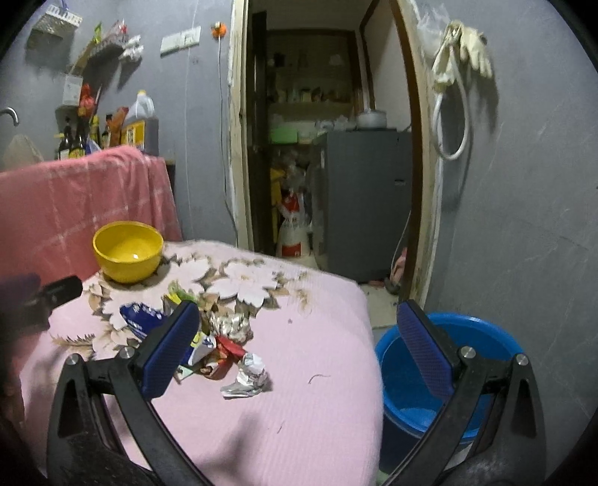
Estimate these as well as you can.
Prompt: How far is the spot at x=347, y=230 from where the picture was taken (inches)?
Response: 45.7 inches.

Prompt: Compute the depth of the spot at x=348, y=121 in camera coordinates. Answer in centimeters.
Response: 185.8 centimeters.

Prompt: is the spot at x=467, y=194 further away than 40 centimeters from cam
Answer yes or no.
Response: Yes.

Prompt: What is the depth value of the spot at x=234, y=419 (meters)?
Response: 0.143 meters.

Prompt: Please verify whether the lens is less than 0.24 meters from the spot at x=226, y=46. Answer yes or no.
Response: No.

